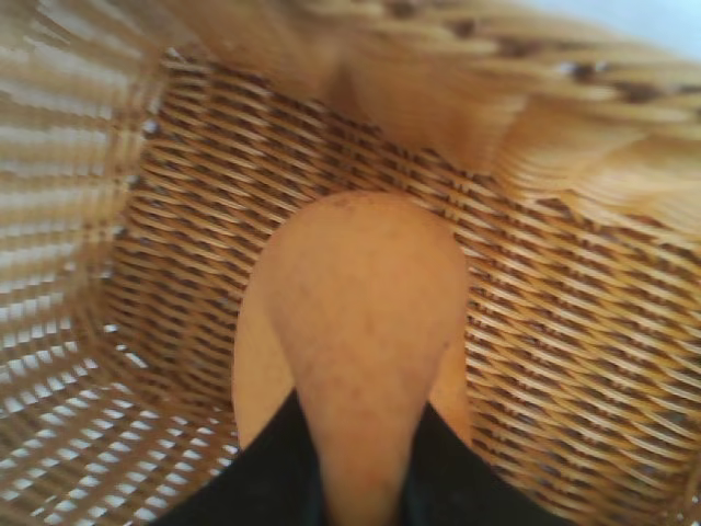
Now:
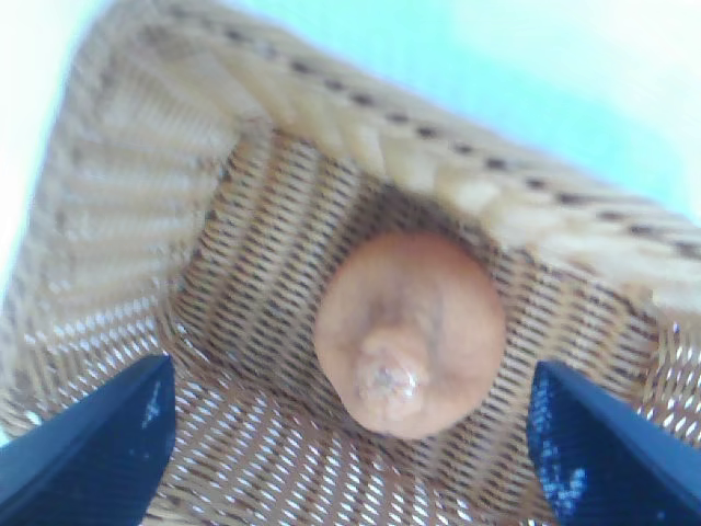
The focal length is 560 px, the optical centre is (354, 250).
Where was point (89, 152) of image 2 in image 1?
out of view
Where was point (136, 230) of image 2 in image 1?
[27, 198]
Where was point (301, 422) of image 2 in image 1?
hidden
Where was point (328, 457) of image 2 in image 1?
hidden
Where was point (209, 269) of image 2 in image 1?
[140, 251]
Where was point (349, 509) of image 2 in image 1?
out of view
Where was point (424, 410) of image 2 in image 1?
hidden
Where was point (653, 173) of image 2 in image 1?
out of view
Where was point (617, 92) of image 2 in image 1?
out of view
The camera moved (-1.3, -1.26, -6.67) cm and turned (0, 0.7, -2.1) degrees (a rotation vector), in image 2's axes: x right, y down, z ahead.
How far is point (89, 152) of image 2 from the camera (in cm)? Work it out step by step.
Same point in image 1: out of view, so can't triangulate
Estimated depth ~ 21.5 cm
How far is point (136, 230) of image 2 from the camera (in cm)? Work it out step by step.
Same point in image 1: (27, 198)
Lens distortion: small
Without the rotation = (27, 198) rotated by (0, -0.7, 2.1) degrees = (20, 185)
Parallax in x = 20 - 136 = -116 px
Pixels from centre = 20 - 354 = -334 px
Depth = (focal length * move right - pixels from centre * move ahead) / parallax = (560 * (-1.3) - (-334) * (-6.67)) / (-116) = (-728 - 2227.78) / (-116) = -2955.78 / (-116) = 25.5 cm
